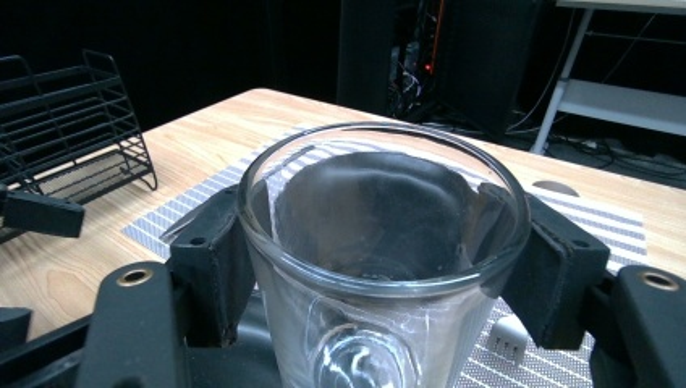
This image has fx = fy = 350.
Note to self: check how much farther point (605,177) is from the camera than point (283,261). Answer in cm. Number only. 36.0
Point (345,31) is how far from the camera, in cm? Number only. 137.7
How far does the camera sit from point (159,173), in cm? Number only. 43.9
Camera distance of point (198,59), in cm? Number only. 125.2
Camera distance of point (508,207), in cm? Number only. 8.4
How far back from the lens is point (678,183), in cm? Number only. 150.8
